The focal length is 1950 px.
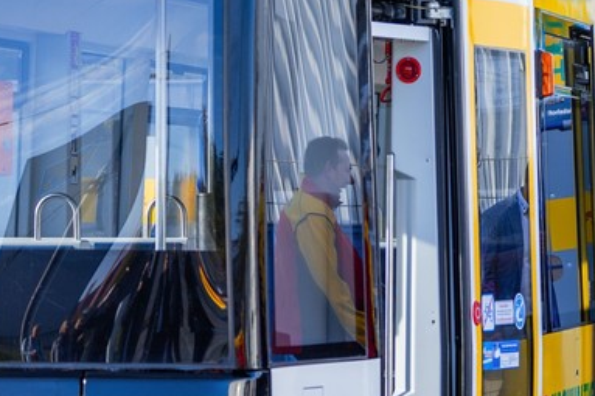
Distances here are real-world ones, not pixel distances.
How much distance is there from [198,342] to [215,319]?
83 millimetres

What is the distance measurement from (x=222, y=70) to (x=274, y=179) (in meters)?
0.35

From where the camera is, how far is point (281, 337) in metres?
5.72

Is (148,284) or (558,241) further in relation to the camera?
(558,241)

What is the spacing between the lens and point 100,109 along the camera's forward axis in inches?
226

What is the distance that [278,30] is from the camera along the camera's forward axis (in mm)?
5805

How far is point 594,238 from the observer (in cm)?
834

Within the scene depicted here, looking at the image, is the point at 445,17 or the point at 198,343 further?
the point at 445,17

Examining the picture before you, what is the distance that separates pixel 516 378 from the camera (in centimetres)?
694

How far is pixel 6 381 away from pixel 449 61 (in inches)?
76.6

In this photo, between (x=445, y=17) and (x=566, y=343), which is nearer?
(x=445, y=17)

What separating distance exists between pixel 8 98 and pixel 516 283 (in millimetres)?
2125

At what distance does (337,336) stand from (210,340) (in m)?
0.50

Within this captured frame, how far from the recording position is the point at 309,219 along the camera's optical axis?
590 centimetres

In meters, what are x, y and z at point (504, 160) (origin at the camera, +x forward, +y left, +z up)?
(6.95, -0.74, 0.13)

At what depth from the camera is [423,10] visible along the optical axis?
21.6ft

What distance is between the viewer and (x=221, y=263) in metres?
5.64

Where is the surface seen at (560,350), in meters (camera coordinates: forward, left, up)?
(7.73, -1.05, -0.61)

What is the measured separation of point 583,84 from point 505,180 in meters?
1.58

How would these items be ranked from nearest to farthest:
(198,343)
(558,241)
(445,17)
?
1. (198,343)
2. (445,17)
3. (558,241)

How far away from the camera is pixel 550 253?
7.71 m

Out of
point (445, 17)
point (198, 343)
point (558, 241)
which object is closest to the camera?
point (198, 343)

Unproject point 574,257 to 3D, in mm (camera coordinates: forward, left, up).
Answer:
(8039, -1148, -245)
